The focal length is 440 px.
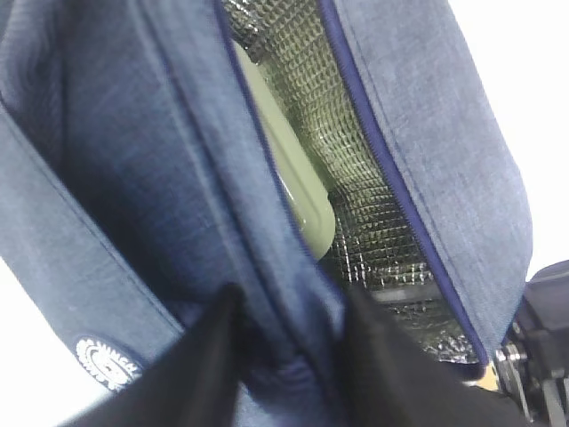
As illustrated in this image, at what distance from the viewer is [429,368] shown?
8.2 cm

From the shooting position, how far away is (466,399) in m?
0.067

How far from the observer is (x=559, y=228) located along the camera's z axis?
0.540m

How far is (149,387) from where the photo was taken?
7.7cm

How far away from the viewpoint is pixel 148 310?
0.356 feet

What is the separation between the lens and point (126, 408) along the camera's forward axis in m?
0.066

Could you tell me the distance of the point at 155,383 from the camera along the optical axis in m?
0.077

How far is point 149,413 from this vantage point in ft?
0.243
